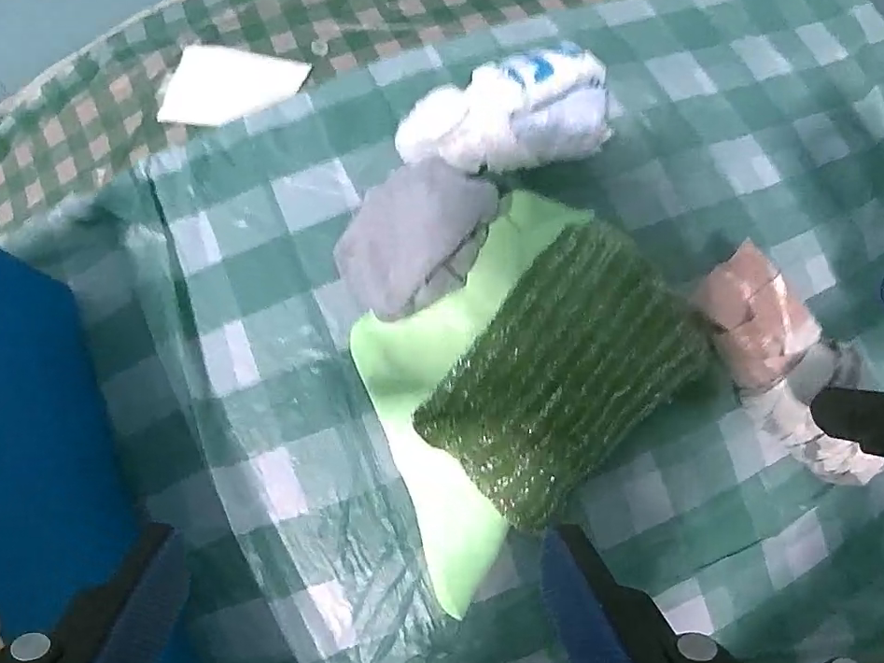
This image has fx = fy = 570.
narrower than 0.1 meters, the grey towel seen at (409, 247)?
Yes.

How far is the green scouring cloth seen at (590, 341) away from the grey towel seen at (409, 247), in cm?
7.5 centimeters.

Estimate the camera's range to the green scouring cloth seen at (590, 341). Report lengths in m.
0.196 meters.

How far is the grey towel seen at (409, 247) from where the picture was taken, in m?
0.206 meters.

